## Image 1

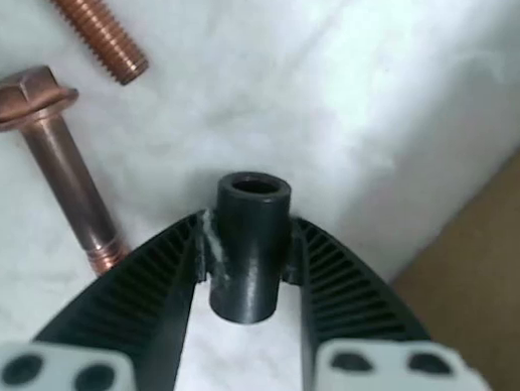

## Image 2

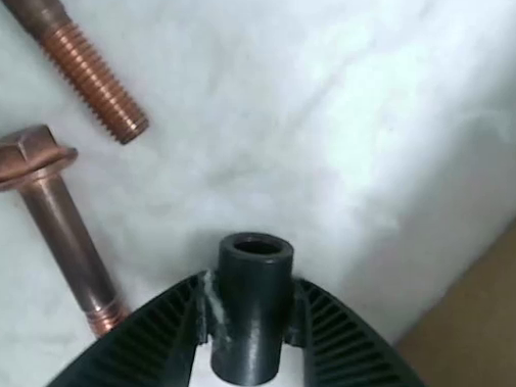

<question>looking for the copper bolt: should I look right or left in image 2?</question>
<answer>left</answer>
